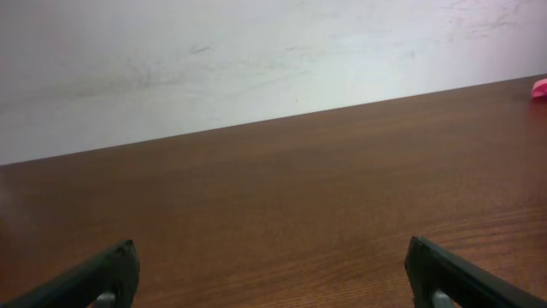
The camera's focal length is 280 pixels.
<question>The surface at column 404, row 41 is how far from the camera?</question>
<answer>about 23.3 inches</answer>
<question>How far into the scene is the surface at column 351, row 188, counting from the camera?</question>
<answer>about 15.3 inches</answer>
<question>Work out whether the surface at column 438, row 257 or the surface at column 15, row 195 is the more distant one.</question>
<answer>the surface at column 15, row 195</answer>
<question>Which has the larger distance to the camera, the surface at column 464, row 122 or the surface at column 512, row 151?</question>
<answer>the surface at column 464, row 122</answer>
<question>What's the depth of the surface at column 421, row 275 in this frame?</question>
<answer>about 3.4 inches</answer>
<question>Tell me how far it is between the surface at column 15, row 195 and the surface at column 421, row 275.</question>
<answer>about 24.7 inches</answer>
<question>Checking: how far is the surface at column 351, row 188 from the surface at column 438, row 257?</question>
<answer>about 12.5 inches</answer>
